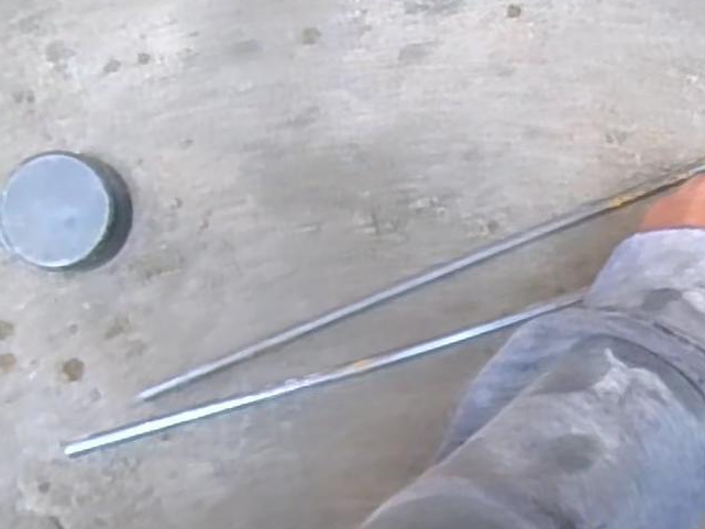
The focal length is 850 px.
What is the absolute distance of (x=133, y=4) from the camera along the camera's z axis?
490 millimetres

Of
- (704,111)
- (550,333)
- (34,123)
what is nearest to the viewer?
(550,333)

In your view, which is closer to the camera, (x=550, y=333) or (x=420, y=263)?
(x=550, y=333)

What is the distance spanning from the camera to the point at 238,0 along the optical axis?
48.5 centimetres

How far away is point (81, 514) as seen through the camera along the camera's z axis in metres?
0.51

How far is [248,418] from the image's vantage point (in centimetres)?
48.6

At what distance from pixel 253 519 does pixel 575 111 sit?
290 millimetres

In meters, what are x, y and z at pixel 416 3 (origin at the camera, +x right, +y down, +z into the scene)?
(0.035, -0.145, 0.468)

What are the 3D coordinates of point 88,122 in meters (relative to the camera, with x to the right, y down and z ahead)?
(-0.152, -0.082, 0.498)

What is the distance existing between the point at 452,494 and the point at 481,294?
8.51 inches

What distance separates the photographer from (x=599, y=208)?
45.6 centimetres

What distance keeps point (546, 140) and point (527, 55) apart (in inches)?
1.88

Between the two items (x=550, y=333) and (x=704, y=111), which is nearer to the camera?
(x=550, y=333)

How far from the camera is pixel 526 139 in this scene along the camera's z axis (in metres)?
0.46

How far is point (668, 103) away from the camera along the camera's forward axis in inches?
17.83

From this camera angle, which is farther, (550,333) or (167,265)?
(167,265)

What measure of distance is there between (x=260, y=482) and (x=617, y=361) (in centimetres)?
26.1

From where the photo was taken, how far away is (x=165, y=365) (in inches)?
19.61

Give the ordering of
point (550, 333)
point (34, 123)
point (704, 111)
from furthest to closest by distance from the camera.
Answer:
1. point (34, 123)
2. point (704, 111)
3. point (550, 333)

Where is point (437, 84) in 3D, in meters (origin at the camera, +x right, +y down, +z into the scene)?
(0.047, -0.100, 0.467)

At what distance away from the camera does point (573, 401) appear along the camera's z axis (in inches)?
11.07

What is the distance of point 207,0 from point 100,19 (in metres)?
0.06

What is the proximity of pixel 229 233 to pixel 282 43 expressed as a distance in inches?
4.40
